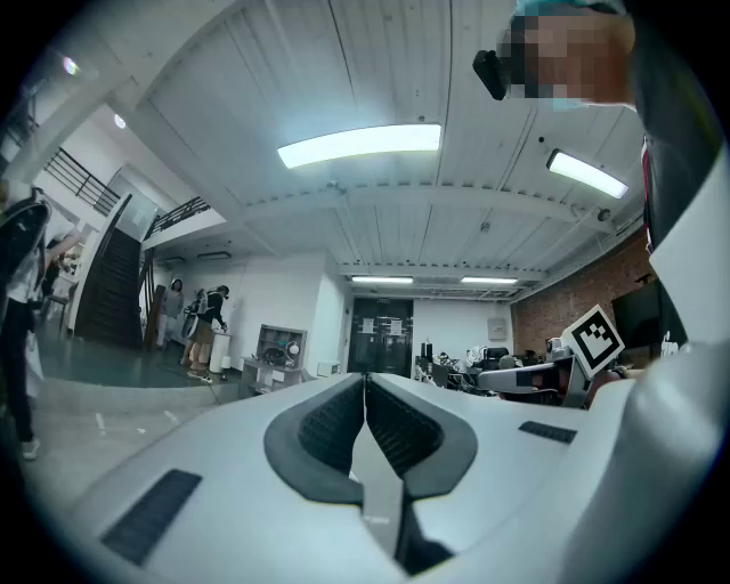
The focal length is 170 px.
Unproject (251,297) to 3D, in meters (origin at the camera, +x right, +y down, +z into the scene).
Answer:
(-2.480, 0.129, 3.414)

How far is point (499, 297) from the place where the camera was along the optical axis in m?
4.915

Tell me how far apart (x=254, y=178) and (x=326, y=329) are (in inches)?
117.44

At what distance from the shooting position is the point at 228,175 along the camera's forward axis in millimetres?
1732

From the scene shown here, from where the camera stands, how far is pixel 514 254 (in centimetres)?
296.7

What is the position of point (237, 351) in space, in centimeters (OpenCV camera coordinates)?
(-264.4, 127.0, 303.9)

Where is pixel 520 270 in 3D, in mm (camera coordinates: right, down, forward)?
(3978, -521, 3511)

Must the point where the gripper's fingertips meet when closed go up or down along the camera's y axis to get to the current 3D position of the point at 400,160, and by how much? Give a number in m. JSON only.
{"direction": "up", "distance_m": 1.475}

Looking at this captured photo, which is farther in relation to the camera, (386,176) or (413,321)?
(413,321)

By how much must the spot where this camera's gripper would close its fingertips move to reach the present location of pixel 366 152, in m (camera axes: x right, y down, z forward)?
(0.010, -1.141, 1.027)

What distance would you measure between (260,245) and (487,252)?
4.932 m

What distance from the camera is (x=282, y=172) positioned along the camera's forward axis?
1.795m

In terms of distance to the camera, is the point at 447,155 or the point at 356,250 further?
the point at 356,250

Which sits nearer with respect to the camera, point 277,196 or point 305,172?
point 305,172

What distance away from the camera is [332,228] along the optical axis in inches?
114.76

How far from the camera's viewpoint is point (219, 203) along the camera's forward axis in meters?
1.911

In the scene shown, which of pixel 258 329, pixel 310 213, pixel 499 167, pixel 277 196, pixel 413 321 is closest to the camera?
pixel 499 167

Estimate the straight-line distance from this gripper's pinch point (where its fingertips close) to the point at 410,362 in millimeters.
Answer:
5688

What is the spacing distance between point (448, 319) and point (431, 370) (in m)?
3.299

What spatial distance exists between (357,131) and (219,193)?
2.241 meters

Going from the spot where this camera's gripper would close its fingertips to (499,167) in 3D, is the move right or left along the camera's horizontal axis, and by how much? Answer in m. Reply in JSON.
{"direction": "right", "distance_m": 1.508}

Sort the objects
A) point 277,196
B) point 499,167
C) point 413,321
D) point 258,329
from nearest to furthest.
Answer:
point 499,167 → point 277,196 → point 258,329 → point 413,321

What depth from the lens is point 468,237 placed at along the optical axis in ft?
9.030

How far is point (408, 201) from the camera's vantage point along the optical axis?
1907 mm

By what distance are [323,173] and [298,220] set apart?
1121 millimetres

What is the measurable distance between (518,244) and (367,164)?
10.254 ft

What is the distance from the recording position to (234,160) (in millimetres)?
1532
